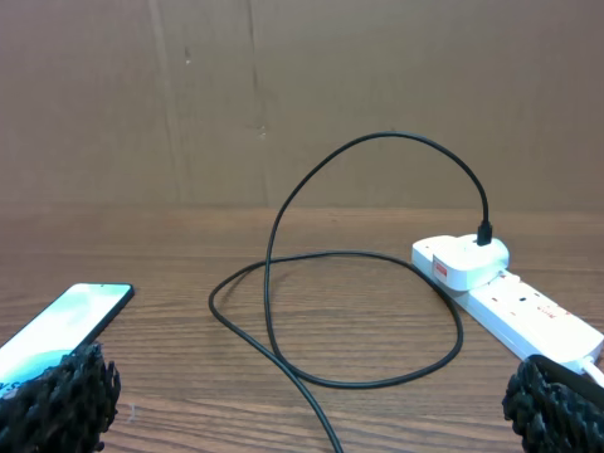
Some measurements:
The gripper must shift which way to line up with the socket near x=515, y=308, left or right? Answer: Right
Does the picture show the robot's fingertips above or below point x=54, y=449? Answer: Above
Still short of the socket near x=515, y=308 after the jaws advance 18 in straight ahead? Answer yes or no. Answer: No
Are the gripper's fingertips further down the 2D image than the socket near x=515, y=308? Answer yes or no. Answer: Yes
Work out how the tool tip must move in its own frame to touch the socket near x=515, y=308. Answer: Right: 6.6 in, down: 5.7 in, forward: 8.8 in
